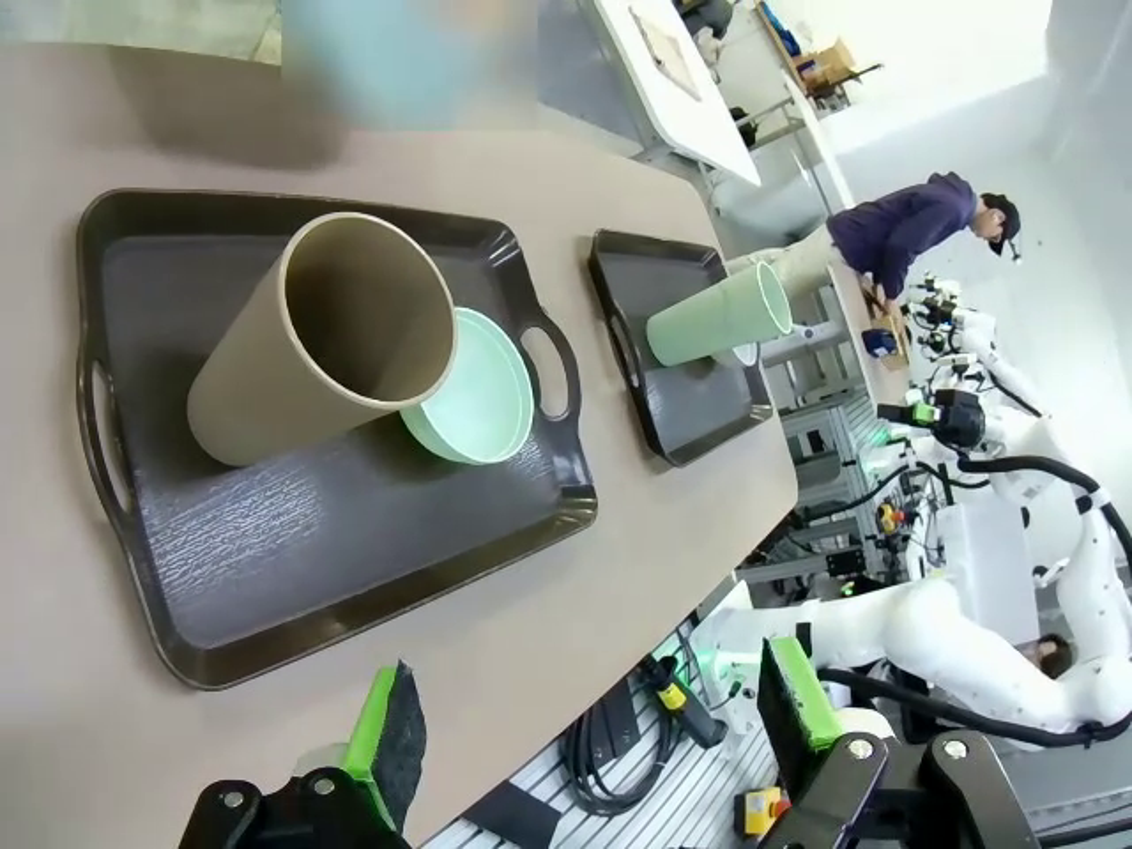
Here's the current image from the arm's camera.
What's the minimum gripper opening that fits around the sage green tumbler? [cm] Number only.
Answer:
7
How much distance separates the camera from the mint green bowl? [cm] Number only.
Answer:
45
length the sage green tumbler please
[cm] Number only.
Answer:
18
What's the range from the camera to the sage green tumbler? [cm] Number only.
Answer:
68
